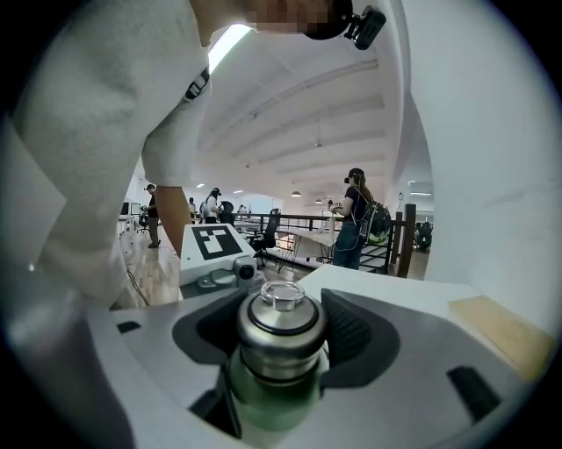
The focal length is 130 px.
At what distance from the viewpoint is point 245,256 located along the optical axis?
15.4 cm

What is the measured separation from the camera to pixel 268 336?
6.4 cm

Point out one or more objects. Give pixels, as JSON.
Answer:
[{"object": "cup", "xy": [268, 404]}]

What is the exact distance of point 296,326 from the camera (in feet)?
0.22

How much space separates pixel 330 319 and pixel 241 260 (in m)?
0.10

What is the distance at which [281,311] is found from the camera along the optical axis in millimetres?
77

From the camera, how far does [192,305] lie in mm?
62

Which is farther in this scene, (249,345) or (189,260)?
(189,260)

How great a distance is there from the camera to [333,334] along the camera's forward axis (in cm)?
7.7

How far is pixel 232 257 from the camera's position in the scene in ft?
0.46

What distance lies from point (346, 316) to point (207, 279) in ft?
0.40

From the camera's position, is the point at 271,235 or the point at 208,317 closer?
the point at 208,317

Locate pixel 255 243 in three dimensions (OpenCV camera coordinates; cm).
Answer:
(-61.2, 37.2, 274.6)

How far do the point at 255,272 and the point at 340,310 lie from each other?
0.10 metres

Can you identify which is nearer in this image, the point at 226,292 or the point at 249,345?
the point at 249,345

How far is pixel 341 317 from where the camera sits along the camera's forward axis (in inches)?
2.87

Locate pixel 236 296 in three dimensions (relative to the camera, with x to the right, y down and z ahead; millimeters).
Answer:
(-35, 53, 89)
